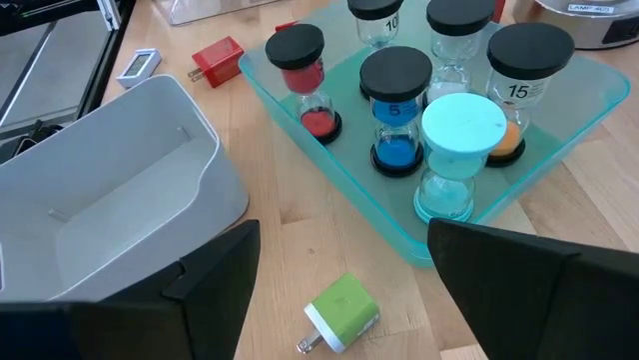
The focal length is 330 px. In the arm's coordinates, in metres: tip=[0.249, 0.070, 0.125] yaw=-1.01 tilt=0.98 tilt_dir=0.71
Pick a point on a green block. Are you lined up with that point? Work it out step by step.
Green block: at (341, 312)
Where the gripper would land if lowered vertically: (375, 310)
Offset right in the picture ≈ -0.021 m
Offset up in the picture ≈ -0.001 m
Picture right, in the arm's axes = (cos(yaw), sin(yaw)) = (cos(-1.01), sin(-1.01)) = (0.532, -0.847)
Picture up, in the arm's axes = (-sin(yaw), cos(yaw)) = (0.847, 0.532)
Move = offset right × picture right + offset up × picture up = -0.021 × (0.532, -0.847) + (-0.001) × (0.847, 0.532) = (-0.012, 0.017) m
Goal = tip + move = (0.249, 0.070) + (-0.012, 0.017) = (0.237, 0.087) m
Distance to move = √((-0.012)² + 0.017²) = 0.021 m
Lined up (within 0.02 m)? 0.021 ≥ 0.02, so no
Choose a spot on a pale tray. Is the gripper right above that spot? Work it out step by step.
Pale tray: at (111, 190)
Where the gripper would land if lowered vertically: (375, 310)
Offset right in the picture ≈ -0.264 m
Offset up in the picture ≈ 0.135 m
Picture right, in the arm's axes = (cos(yaw), sin(yaw)) = (cos(-1.01), sin(-1.01)) = (0.532, -0.847)
Picture up, in the arm's axes = (-sin(yaw), cos(yaw)) = (0.847, 0.532)
Move = offset right × picture right + offset up × picture up = -0.264 × (0.532, -0.847) + 0.135 × (0.847, 0.532) = (-0.026, 0.295) m
Goal = tip + move = (0.249, 0.070) + (-0.026, 0.295) = (0.223, 0.365) m
Distance to move = √((-0.026)² + 0.295²) = 0.296 m
Lined up (within 0.02 m)? 0.296 ≥ 0.02, so no
